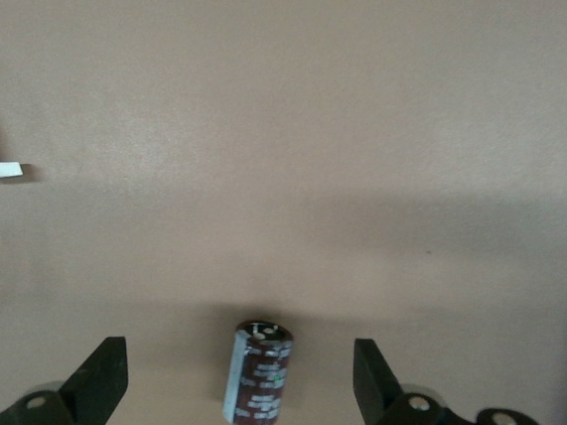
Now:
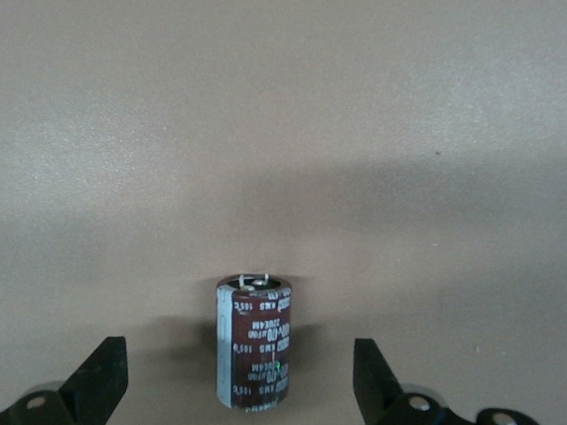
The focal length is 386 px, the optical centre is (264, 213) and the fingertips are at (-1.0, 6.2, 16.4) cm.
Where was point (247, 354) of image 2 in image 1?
[250, 387]
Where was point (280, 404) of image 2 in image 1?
out of view
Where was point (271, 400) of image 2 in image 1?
[263, 424]
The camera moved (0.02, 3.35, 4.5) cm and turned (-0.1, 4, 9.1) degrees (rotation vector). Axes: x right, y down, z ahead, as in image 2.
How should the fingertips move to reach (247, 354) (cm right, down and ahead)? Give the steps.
Same point in image 1: (250, 387)
Lens distortion: small
With the camera's turn undone = (250, 387) rotated by (0.1, -4, -9.1) degrees = (251, 389)
Shift in y = 389 − 354 = 35 px
Pixels from centre = 389 − 213 = 176 px
Depth = (focal length × move down − pixels from centre × move ahead) / shift = (386 × 3.35 − 176 × 4.5) / 35 = (1293.1 − 792) / 35 = 501.1 / 35 = 14.3 cm
Right of the camera = (x − centre x) × depth / focal length = (247 − 264) × 14.3 / 386 = -0.6 cm
Down from the camera = (y − centre y) × depth / focal length = (354 − 213) × 14.3 / 386 = 5.2 cm
From the fingertips = (right, down, depth) − fingertips = (-0.6, 5.2, 14.3) − (-1.0, 6.2, 16.4) = (0.4, -1.0, -2.1) cm
Between the fingers? maybe
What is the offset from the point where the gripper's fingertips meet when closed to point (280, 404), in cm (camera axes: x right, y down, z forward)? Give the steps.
Same point in image 1: out of view, so can't triangulate
Depth by eye ≈ 17.6 cm
Right of the camera = (x − centre x) × depth / focal length = (280 − 264) × 17.6 / 386 = 0.7 cm
Down from the camera = (y − centre y) × depth / focal length = (404 − 213) × 17.6 / 386 = 8.7 cm
From the fingertips = (right, down, depth) − fingertips = (0.7, 8.7, 17.6) − (-1.0, 6.2, 16.4) = (1.7, 2.5, 1.2) cm
Between the fingers? no
